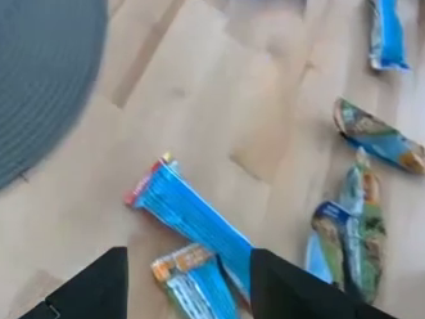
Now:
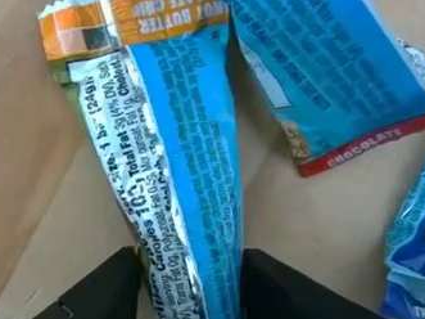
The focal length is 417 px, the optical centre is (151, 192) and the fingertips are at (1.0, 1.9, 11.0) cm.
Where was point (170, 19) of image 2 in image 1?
[197, 262]
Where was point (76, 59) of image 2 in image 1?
[168, 279]
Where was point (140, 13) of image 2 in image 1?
[186, 259]
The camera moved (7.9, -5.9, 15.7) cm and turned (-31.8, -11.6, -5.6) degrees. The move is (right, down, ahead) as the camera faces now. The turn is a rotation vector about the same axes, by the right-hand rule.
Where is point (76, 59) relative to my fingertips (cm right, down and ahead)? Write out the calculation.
In image 1: (168, 279)
Lens distortion: small
Without the rotation = (168, 279) rotated by (31.8, 11.6, 5.6) degrees = (262, 45)
Parallax in x = 262 - 76 = 186 px
Pixels from centre = 262 - 151 = 111 px
Depth = (focal length * move right - pixels from centre * move ahead) / parallax = (417 * 7.9 - 111 * 15.7) / 186 = (3294.3 - 1742.7) / 186 = 1551.6 / 186 = 8.3 cm
Right of the camera = (x - centre x) * depth / focal length = (76 - 151) * 8.3 / 417 = -1.5 cm
Down from the camera = (y - centre y) * depth / focal length = (59 - 192) * 8.3 / 417 = -2.6 cm
Offset = (right, down, depth) - fingertips = (-1.5, -2.6, 8.3) - (1.0, 1.9, 11.0) = (-2.5, -4.5, -2.7) cm
Would closing now pinch that exact spot? no
